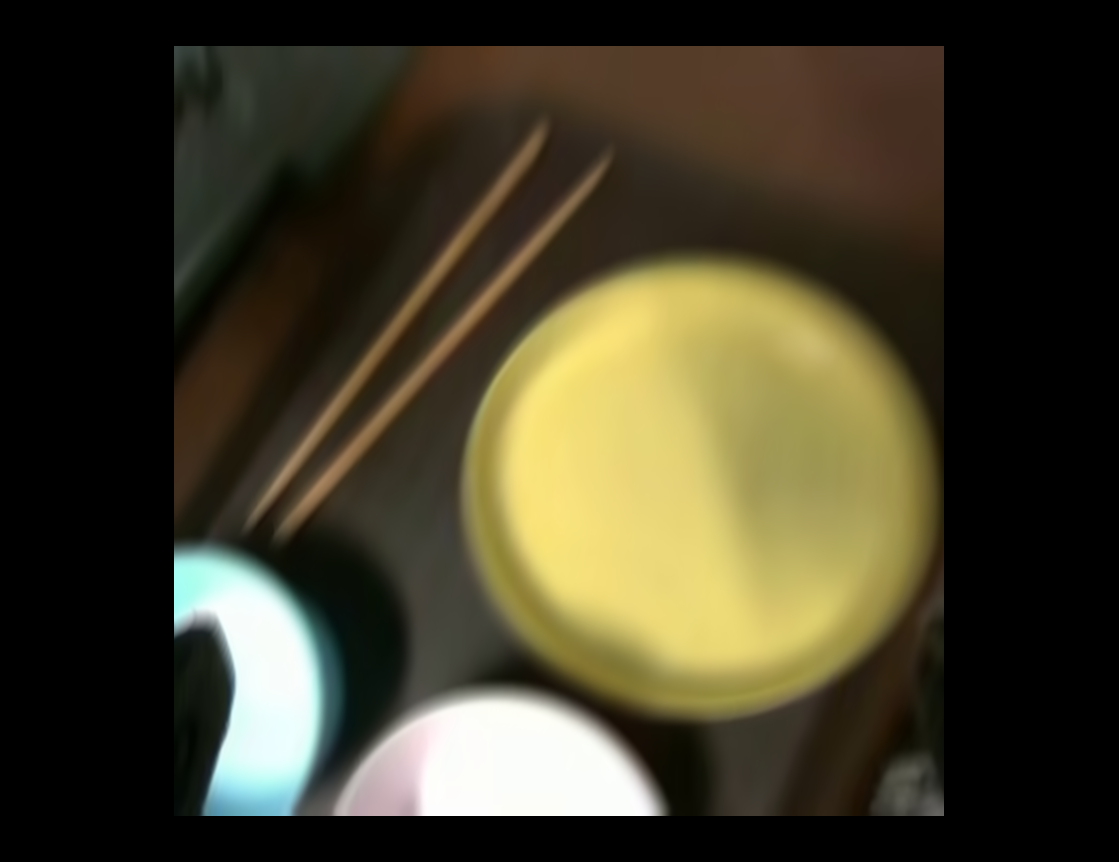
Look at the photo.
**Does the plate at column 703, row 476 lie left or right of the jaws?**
right

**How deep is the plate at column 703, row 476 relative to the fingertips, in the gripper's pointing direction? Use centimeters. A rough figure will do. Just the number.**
20

